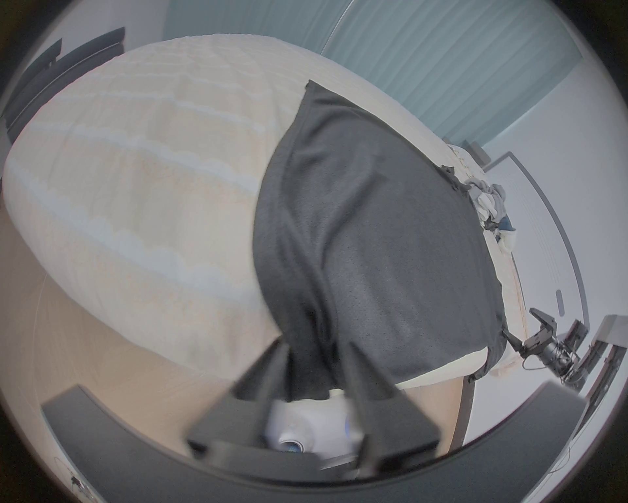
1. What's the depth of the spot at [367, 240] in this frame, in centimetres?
16.2 centimeters
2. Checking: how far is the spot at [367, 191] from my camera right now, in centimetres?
18.8 centimeters
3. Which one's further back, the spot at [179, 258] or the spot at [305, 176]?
The spot at [305, 176]
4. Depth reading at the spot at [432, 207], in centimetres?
26.1 centimeters
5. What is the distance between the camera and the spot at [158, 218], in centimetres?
8.2 centimeters
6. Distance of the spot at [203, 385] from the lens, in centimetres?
7.2 centimeters
